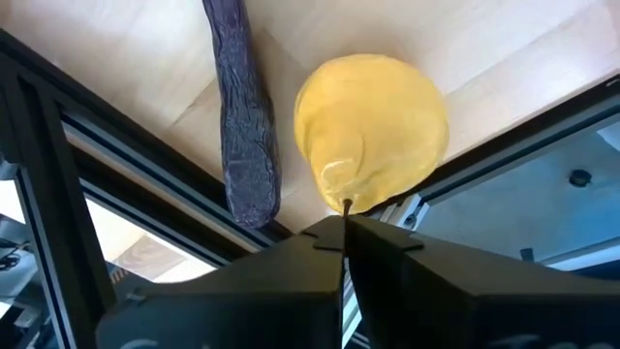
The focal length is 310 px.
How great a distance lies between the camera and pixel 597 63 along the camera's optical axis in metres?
0.166

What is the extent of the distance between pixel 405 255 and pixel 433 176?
0.181 meters

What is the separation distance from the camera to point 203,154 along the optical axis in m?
0.238

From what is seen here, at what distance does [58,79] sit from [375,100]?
195 mm

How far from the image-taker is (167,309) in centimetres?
3.9

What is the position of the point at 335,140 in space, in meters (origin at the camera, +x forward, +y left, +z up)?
(0.128, -0.009, 0.015)

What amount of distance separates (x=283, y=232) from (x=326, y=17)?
0.630 feet

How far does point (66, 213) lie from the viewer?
157 millimetres

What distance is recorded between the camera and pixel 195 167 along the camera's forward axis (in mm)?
247

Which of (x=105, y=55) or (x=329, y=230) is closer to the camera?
(x=329, y=230)

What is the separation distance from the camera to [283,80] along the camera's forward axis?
18.7cm

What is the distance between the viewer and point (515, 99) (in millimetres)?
184

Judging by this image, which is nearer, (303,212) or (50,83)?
(50,83)

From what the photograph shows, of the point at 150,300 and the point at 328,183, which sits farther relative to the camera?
the point at 328,183

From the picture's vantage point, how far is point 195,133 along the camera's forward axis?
0.733 feet

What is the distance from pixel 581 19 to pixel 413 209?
0.143m

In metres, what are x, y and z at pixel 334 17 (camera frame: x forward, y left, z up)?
(0.160, -0.011, 0.082)

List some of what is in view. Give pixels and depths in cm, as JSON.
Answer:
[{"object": "yellow lemon", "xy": [373, 126], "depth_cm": 12.8}, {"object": "purple eggplant", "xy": [242, 107], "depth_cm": 16.7}]
